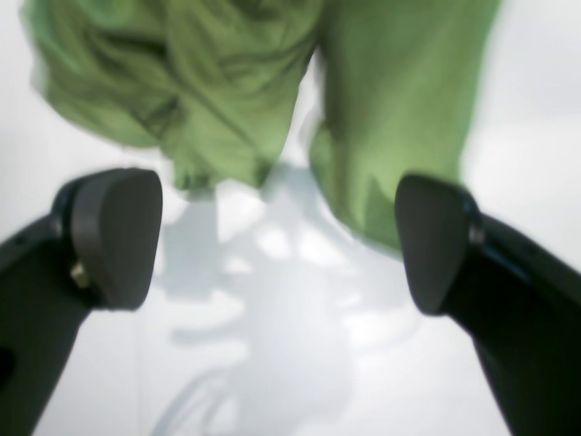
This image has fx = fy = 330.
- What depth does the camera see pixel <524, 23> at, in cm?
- Pixel <524, 23> sits about 20.8 centimetres away.
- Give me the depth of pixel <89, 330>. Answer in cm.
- Around 23.4 centimetres.
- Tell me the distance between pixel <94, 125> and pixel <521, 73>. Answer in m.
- The distance is about 0.268 metres.
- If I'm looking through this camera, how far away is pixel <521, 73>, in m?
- It's roughly 0.215 metres from the lens.
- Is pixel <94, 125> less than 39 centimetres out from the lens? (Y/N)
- Y
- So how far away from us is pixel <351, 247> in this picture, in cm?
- Maybe 23.6 centimetres.
